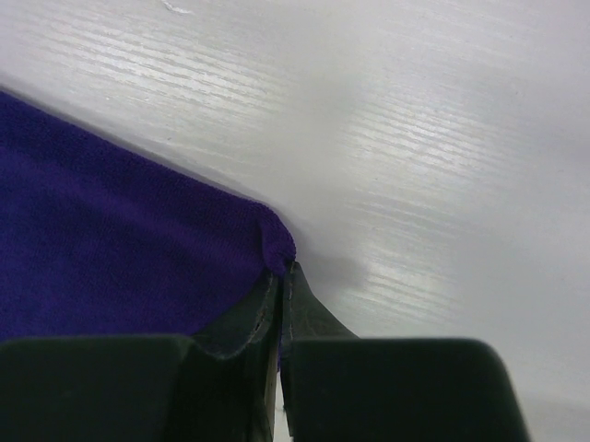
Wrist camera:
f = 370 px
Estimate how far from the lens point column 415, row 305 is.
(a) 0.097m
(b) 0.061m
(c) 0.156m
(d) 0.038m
(c)

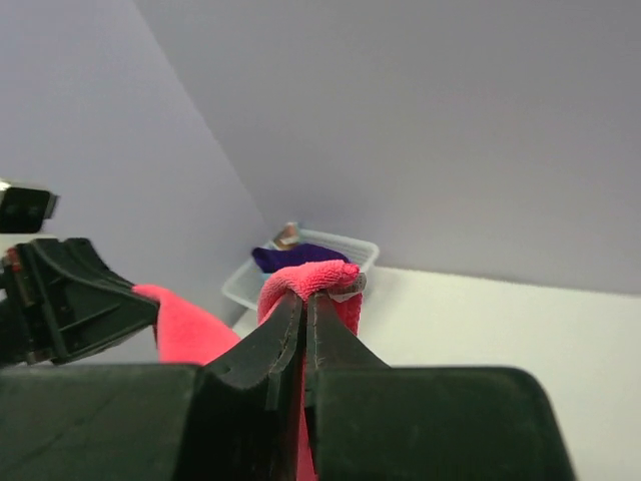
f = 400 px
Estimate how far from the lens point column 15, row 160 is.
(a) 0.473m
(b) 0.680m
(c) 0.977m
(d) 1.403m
(b)

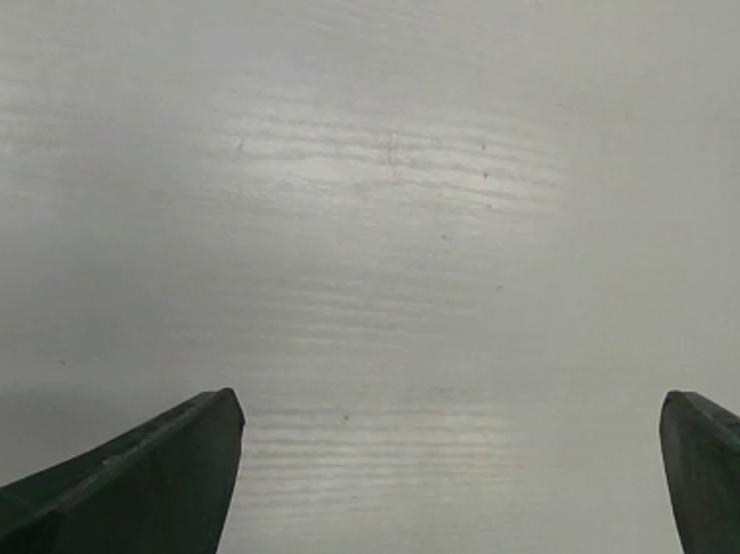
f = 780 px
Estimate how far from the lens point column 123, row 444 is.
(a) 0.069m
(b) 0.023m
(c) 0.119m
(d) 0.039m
(c)

